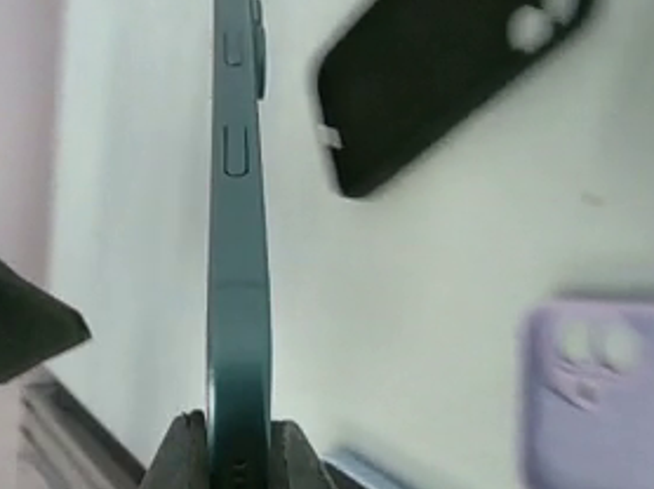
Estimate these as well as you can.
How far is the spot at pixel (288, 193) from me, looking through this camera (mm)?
485
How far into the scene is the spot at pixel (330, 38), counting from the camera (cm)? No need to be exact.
45
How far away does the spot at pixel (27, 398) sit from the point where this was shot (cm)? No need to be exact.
87
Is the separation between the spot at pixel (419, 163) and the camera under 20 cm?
No
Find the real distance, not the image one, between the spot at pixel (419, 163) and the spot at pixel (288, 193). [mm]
107
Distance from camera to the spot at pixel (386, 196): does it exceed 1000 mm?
No
